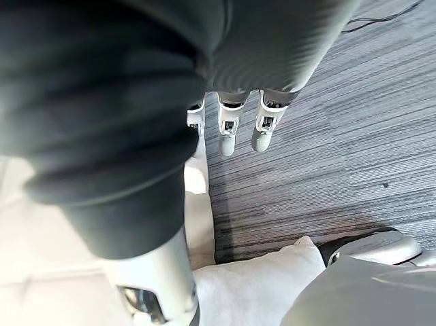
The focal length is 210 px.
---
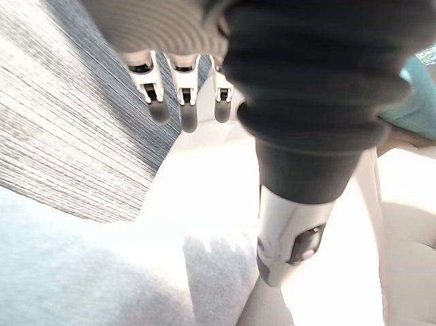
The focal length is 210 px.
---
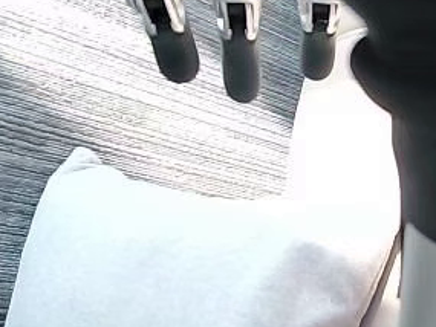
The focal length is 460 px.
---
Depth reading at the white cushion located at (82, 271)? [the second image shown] 4.3 inches
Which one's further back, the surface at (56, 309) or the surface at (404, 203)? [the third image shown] the surface at (56, 309)
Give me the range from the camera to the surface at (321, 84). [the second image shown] 2.0 inches
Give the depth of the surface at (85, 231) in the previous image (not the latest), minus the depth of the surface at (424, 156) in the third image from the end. -13.4 inches
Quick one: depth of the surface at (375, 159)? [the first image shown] 20.6 inches
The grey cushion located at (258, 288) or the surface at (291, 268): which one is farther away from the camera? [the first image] the surface at (291, 268)
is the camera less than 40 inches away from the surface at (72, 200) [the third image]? yes
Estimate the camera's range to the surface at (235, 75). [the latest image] 7.2 inches
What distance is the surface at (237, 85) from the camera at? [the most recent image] 7.4 inches
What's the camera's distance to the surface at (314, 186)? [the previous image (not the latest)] 2.4 inches
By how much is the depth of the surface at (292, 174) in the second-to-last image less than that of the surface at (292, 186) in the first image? 21.4 inches
